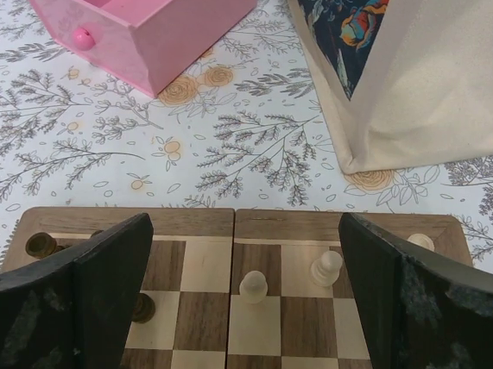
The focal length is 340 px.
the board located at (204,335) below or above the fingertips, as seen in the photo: below
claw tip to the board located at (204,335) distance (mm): 77
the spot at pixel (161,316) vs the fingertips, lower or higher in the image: lower
